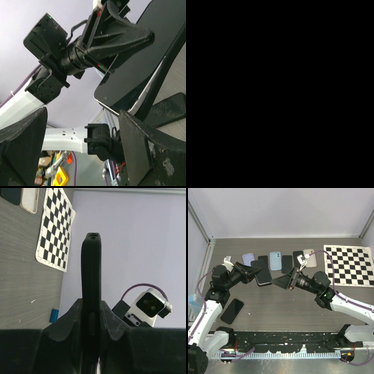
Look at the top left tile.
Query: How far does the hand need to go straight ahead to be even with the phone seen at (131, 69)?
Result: Approximately 5 cm.
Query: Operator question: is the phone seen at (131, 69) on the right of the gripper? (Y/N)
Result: Y.
